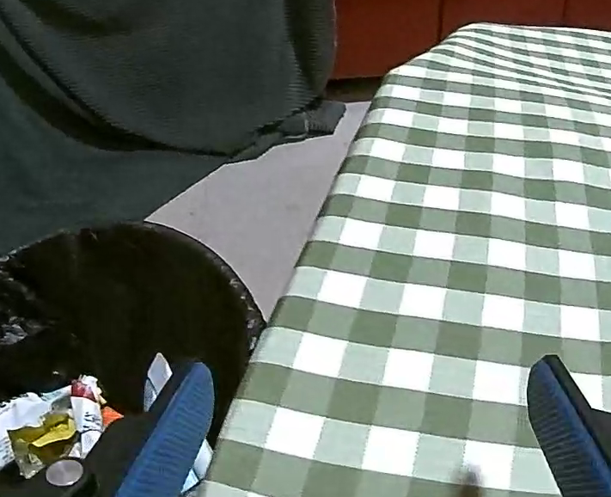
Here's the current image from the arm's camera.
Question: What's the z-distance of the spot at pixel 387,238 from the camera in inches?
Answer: 8.0 inches.

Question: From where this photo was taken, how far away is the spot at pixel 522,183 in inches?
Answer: 8.6 inches.

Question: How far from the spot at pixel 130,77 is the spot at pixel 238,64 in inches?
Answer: 10.5 inches.

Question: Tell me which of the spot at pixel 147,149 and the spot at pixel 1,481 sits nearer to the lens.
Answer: The spot at pixel 1,481.

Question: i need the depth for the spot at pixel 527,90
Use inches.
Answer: 10.9 inches.

